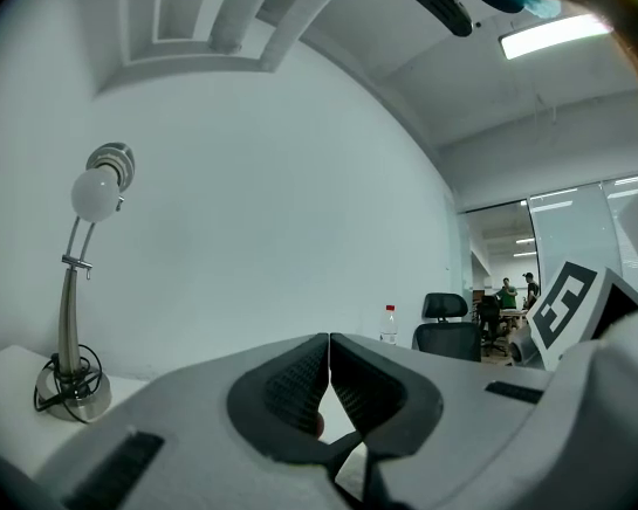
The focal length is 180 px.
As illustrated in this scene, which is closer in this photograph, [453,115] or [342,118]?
[342,118]

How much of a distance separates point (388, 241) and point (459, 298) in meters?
0.797

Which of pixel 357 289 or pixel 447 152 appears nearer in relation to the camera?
pixel 357 289

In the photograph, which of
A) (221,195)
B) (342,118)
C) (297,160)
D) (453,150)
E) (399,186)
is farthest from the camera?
(453,150)

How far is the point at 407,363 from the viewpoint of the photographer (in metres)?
0.064

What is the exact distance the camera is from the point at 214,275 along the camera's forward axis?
0.408m

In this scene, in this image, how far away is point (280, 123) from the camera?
1.801 ft

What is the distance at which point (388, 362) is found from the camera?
0.067 m

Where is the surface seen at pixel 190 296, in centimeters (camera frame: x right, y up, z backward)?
(-30.7, -10.0, -36.8)

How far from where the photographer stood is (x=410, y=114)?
1788 mm

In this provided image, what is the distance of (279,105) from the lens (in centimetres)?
55.1

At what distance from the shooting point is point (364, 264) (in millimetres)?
729

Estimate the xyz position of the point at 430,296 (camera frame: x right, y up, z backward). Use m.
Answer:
(0.768, -0.296, -1.086)

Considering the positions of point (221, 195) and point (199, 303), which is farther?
point (221, 195)

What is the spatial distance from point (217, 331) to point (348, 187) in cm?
69.2

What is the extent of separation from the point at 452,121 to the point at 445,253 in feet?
6.917

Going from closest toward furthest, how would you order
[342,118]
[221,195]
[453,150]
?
[221,195], [342,118], [453,150]

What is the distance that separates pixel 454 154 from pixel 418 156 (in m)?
1.670

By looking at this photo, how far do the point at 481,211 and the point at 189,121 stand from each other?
3.150 m

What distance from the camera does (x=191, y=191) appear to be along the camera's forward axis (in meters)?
0.385

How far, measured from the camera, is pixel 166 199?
13.75 inches

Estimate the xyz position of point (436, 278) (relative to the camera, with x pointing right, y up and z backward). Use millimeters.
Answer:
(914, -195, -1222)

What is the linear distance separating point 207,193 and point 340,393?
50.3cm
